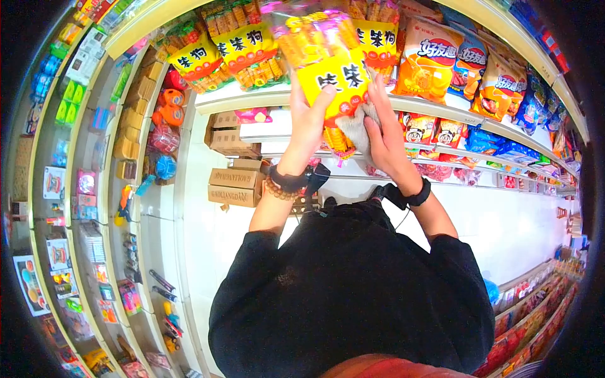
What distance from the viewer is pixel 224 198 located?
1.343 metres

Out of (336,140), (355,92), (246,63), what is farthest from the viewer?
(246,63)

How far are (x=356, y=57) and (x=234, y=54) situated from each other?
0.882ft

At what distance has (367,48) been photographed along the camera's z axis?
0.960ft

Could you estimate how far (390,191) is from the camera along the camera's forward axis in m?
0.379

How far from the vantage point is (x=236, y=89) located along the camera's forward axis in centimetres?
45.0

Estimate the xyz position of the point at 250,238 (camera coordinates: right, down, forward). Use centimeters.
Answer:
(-10.3, 10.2, 40.2)

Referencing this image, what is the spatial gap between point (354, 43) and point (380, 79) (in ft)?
0.264

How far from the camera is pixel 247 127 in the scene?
0.815 m

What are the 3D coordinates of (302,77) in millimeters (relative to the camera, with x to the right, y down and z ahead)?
(6, -161, 240)

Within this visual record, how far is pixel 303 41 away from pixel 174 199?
188.6 centimetres

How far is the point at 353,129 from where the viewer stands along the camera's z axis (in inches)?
10.59

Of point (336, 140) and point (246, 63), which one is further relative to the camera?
point (246, 63)

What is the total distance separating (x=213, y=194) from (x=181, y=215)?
2.381 ft

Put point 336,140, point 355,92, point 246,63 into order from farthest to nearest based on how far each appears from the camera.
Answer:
1. point 246,63
2. point 336,140
3. point 355,92

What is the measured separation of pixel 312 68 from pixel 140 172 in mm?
1650

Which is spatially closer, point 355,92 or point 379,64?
point 355,92

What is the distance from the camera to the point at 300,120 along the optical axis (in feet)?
0.928

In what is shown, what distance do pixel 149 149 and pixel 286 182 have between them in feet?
5.850

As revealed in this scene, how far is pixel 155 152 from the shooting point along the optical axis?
1.446 meters

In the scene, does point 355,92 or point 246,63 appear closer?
point 355,92

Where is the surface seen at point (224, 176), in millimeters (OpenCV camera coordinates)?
(-531, -110, 1317)

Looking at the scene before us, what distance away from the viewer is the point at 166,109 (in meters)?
1.330
